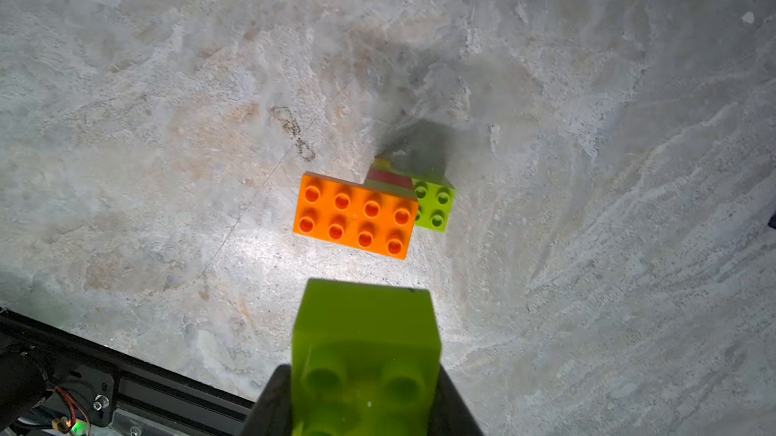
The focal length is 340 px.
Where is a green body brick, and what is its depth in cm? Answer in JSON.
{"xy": [433, 206], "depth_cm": 24.7}
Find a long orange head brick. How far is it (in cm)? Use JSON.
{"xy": [354, 216], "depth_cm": 19.4}
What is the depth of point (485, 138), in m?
0.29
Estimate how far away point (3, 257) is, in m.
0.36
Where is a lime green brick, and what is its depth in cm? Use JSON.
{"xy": [364, 333], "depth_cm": 7.1}
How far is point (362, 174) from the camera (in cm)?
30.9
